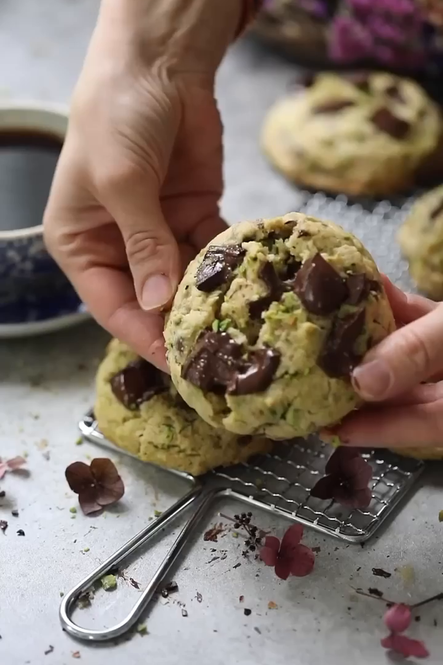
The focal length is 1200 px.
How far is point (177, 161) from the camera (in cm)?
59.9
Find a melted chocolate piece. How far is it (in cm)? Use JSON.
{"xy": [229, 365], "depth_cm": 45.5}
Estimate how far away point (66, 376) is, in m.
0.600
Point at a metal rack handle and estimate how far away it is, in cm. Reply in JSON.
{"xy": [124, 555], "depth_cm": 50.0}
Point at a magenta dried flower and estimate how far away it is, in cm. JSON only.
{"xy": [345, 479], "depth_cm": 51.4}
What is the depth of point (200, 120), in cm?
58.6
